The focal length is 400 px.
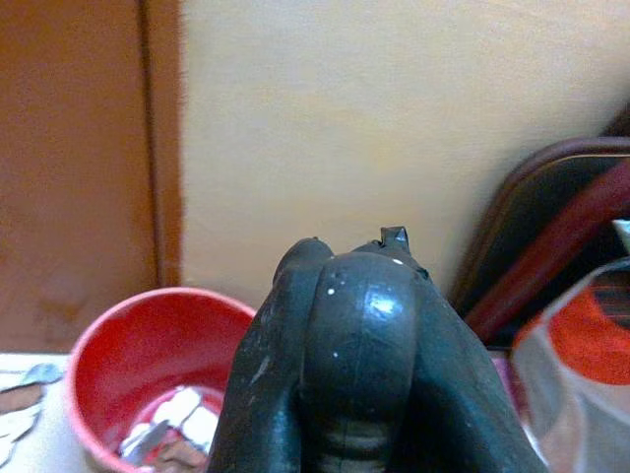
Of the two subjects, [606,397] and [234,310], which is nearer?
[606,397]

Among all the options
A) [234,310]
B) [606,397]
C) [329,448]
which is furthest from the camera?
[234,310]

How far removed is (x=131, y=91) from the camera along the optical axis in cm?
43.6

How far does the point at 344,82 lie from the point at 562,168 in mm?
284

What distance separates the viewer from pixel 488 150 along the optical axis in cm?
51.6

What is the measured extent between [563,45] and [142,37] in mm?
446

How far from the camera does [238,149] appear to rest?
49.5 cm

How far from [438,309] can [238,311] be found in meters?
0.600

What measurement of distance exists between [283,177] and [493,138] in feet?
0.901

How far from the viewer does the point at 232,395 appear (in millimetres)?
60

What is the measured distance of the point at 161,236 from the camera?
0.597m

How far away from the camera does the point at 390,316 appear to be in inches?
2.29

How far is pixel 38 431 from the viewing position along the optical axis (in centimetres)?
68.5

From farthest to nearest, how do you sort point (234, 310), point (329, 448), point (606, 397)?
point (234, 310)
point (606, 397)
point (329, 448)

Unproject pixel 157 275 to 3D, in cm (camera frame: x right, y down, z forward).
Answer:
(-26.0, 7.5, 66.2)

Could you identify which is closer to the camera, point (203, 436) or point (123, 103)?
point (123, 103)

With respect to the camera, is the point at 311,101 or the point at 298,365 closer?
the point at 298,365

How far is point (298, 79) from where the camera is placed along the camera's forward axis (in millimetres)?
437

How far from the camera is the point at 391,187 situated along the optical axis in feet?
1.793

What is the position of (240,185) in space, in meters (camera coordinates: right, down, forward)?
(-0.098, -0.059, 0.533)

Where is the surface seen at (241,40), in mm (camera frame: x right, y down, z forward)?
(-74, -193, 406)

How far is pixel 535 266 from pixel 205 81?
477 millimetres

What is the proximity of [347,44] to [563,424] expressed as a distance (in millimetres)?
519
